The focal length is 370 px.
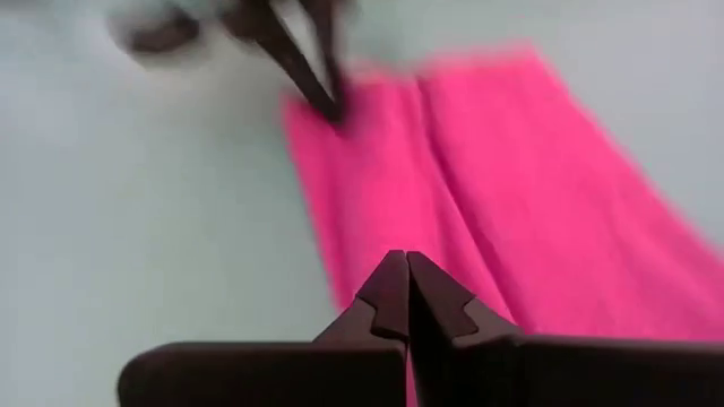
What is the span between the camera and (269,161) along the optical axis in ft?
0.849

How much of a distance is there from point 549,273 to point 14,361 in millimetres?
296

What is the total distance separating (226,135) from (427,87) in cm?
15.6

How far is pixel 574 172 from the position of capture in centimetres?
24.4

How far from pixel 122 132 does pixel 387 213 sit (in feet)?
0.702

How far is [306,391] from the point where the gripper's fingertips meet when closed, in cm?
7.6

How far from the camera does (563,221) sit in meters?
0.225

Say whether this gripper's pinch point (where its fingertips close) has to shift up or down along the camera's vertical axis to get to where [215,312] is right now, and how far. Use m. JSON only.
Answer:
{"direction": "down", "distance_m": 0.043}

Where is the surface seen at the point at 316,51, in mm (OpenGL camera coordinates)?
(-30, 97, -231)

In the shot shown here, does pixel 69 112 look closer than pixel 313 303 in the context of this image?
No

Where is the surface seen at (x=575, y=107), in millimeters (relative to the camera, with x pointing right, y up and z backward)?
(157, 72, -271)

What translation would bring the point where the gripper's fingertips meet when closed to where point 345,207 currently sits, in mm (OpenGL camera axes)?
(-22, 17, -120)

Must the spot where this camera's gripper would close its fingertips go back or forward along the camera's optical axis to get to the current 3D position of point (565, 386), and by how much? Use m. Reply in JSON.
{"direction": "back", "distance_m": 0.075}

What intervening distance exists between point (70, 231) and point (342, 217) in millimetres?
178

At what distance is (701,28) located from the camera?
30.5 cm

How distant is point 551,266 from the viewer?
0.210m

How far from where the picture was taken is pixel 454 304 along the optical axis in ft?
0.233

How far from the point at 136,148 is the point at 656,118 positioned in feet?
1.247

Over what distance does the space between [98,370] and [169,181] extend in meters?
0.122

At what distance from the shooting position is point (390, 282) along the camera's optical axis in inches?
3.22

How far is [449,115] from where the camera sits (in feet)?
0.885

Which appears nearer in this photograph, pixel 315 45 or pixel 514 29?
pixel 315 45

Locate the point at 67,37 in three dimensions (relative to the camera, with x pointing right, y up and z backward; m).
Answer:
(-0.274, 0.155, -0.335)

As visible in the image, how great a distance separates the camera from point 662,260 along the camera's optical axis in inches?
8.29

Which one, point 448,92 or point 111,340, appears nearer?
point 111,340
